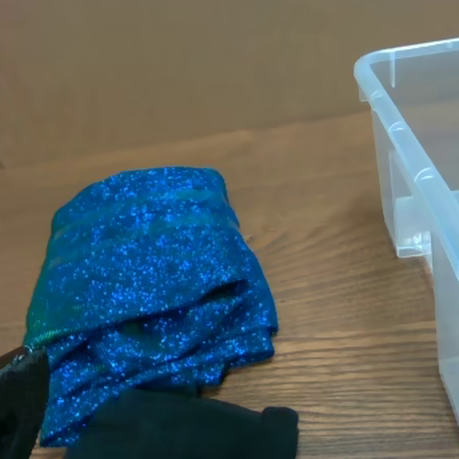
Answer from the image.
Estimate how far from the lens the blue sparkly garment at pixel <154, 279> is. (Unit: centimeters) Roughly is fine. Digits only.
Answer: 28
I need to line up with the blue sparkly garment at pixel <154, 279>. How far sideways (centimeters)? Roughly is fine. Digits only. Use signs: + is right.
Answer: -7
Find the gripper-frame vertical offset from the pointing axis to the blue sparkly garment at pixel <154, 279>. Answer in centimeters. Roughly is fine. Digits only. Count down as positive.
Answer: 9
